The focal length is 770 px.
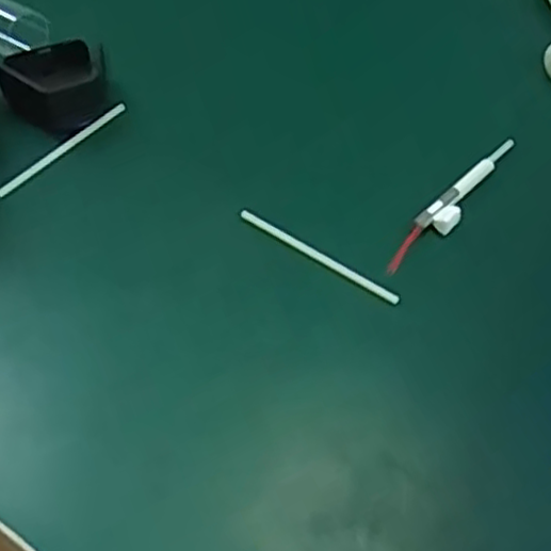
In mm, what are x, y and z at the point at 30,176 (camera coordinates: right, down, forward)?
(-84, -34, 266)

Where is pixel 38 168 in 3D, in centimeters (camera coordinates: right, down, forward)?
(-8.2, -3.7, 26.8)

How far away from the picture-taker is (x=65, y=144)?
274mm

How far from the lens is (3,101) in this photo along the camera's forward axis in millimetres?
303

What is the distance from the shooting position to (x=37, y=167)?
0.268 metres

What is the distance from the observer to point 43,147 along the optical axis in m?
0.269

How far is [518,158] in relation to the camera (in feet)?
0.933

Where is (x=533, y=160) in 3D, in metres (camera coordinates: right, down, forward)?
(0.097, -0.043, 0.286)

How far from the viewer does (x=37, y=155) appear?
0.876 feet

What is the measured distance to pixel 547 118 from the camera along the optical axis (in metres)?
0.304

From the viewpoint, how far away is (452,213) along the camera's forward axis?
0.837 feet

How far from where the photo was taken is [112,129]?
0.953ft

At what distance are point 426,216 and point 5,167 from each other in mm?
143
